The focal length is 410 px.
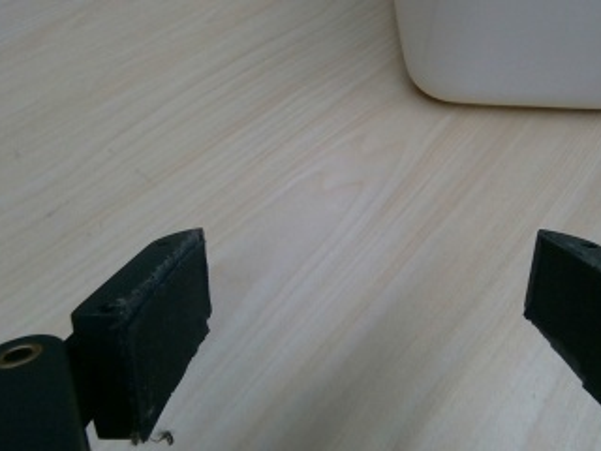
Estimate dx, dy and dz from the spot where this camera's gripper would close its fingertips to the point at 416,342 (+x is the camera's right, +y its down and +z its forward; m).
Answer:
(0.034, 0.045, 0.068)

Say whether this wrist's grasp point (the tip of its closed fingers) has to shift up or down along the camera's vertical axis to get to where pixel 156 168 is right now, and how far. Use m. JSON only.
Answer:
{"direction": "up", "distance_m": 0.040}

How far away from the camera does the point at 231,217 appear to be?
0.721 ft

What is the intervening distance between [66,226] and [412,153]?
194 mm

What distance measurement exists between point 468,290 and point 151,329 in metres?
0.161

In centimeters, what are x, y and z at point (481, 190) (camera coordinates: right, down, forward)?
(10.3, -2.0, 22.3)

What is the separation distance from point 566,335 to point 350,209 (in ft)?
0.477

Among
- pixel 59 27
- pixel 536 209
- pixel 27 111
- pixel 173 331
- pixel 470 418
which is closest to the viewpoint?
pixel 173 331

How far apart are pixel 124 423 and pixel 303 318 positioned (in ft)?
0.405

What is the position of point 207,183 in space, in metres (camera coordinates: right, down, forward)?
(-0.051, -0.024, 0.232)

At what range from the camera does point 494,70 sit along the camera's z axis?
0.227 metres

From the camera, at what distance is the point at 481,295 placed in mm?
190

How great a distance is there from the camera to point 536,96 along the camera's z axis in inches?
9.44

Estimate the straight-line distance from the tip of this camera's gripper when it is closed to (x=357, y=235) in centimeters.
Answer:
9.9

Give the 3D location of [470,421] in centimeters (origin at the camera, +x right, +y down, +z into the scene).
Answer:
(7.0, 8.1, 16.2)

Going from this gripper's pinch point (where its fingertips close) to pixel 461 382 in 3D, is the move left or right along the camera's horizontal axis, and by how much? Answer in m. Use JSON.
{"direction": "right", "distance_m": 0.051}

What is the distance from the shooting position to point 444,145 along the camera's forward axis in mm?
242

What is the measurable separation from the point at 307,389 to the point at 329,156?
13.0 cm

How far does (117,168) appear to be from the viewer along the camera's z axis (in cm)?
24.0

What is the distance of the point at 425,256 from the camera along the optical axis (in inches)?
7.98

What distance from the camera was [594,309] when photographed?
0.240 ft

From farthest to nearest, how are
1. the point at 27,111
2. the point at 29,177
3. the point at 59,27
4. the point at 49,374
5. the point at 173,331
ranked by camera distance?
the point at 59,27
the point at 27,111
the point at 29,177
the point at 173,331
the point at 49,374

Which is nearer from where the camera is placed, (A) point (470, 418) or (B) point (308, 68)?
(A) point (470, 418)

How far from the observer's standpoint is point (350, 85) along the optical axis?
0.274m

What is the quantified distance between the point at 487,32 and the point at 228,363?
211 mm

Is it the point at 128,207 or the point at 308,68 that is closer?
the point at 128,207

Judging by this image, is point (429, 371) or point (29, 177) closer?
point (429, 371)
